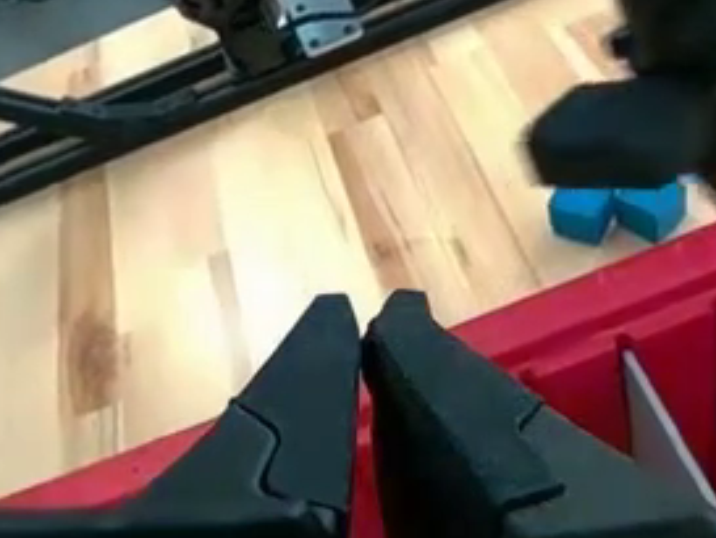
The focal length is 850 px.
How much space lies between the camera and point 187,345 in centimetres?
57.5

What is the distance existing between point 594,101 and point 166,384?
34.6 centimetres

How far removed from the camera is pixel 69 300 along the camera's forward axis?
62.7 centimetres

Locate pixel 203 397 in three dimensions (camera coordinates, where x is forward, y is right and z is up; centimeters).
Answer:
(54.7, -9.9, -8.1)

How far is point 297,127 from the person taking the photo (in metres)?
0.668

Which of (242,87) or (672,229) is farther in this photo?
(242,87)

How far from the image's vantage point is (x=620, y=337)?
0.890ft

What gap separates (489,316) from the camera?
277 millimetres

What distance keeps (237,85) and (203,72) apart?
0.047 meters

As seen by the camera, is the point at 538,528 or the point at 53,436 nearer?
the point at 538,528

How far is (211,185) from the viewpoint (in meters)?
0.657

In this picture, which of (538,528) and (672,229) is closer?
(538,528)

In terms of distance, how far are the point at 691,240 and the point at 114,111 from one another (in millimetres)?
533

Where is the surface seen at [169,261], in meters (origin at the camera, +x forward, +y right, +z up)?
(0.623, -0.140, 0.006)

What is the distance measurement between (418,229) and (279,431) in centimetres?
51.2

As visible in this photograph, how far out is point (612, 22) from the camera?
0.638 m

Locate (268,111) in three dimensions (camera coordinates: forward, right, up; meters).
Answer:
(0.690, -0.074, 0.130)

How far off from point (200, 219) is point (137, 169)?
3.72 inches

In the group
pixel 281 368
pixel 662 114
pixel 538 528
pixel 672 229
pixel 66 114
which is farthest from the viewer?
pixel 66 114

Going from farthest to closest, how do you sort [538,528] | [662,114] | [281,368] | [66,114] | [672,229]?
1. [66,114]
2. [672,229]
3. [662,114]
4. [281,368]
5. [538,528]

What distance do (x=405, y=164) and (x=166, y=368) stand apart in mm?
220

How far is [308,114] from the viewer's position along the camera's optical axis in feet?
2.214

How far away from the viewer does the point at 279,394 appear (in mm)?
77
